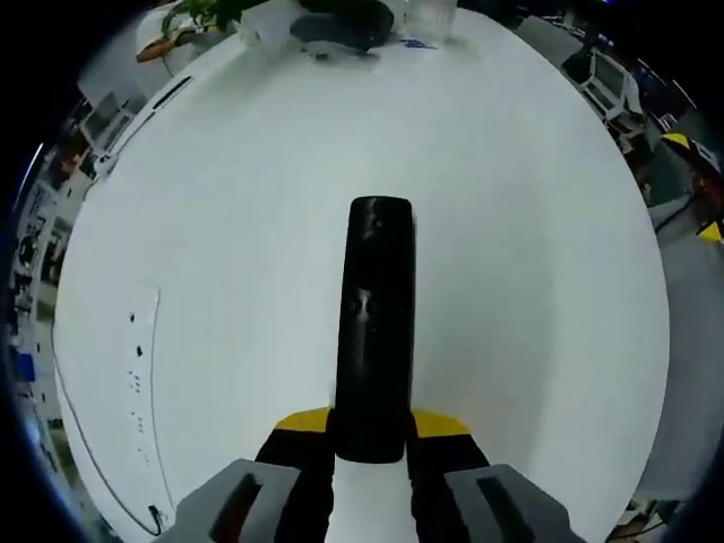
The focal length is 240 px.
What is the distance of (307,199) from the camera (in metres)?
0.166

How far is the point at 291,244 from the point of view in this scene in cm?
15.9

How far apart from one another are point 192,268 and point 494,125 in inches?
12.65

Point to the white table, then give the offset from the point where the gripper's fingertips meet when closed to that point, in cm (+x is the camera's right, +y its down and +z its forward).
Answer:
(531, 261), offset (12.3, -7.2, 3.1)

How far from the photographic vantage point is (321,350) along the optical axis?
145 mm

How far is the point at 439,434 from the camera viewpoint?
0.262ft

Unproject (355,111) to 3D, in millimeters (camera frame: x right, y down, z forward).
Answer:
(-19, -174, 187)

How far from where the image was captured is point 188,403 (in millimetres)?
135

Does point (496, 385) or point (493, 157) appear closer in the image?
point (496, 385)

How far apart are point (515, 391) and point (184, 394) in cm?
25.6

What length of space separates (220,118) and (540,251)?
0.381 meters

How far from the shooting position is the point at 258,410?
0.136 metres

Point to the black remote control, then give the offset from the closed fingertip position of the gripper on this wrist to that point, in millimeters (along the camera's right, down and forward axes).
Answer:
(376, 328), offset (3, -31, -6)

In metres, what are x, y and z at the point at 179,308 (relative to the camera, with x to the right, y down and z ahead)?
(-0.163, 0.016, 0.150)

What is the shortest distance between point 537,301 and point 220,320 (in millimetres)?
236

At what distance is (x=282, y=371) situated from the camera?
142 millimetres

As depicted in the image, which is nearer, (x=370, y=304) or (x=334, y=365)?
(x=370, y=304)

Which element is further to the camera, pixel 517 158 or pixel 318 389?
pixel 517 158

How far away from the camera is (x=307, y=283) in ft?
0.503
